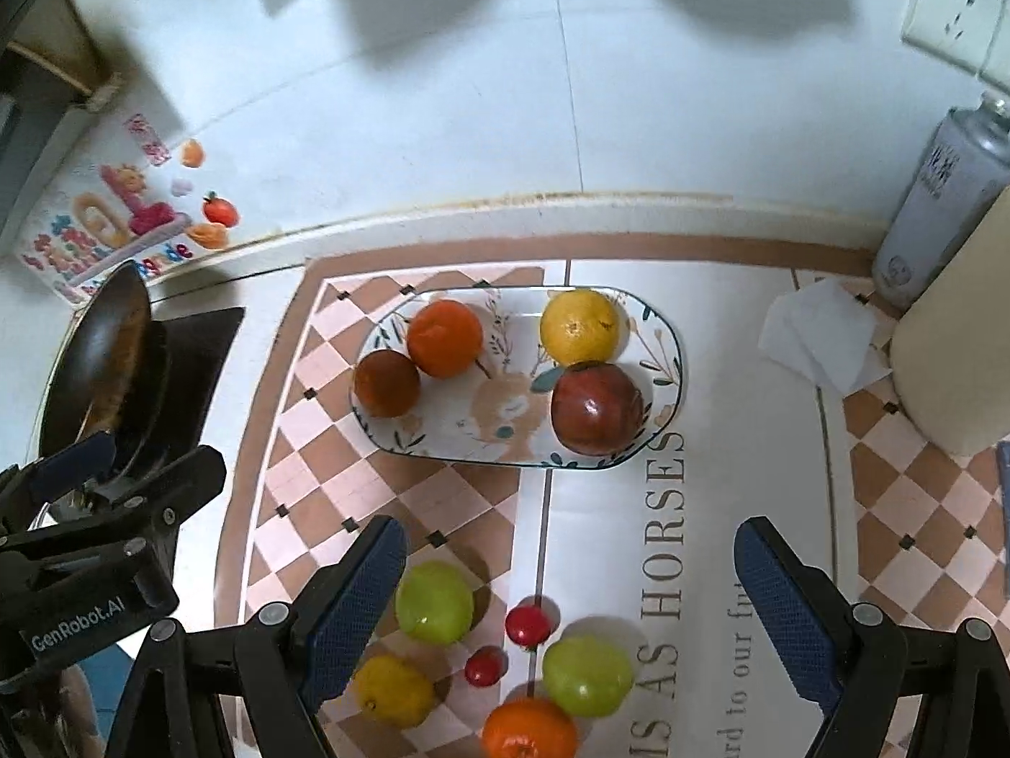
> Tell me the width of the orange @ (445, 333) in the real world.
That'd be about 6.2 cm.
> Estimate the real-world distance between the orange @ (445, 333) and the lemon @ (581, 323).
Straight line: 10.8 cm.
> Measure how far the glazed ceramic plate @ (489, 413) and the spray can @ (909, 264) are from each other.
Roughly 42.0 cm.
